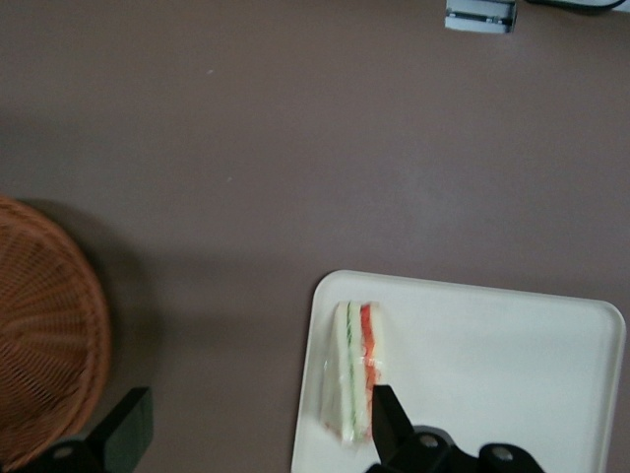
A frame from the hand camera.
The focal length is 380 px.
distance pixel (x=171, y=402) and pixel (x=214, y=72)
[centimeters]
Around 37.3 cm.

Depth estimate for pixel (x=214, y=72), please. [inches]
It's about 16.7 in away.

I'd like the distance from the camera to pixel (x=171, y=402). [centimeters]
The depth is 42.7 cm.

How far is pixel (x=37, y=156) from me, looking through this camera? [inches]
It's 16.3 in away.

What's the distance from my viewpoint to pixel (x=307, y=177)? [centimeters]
It's roughly 43.4 cm from the lens.

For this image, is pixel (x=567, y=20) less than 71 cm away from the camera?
yes

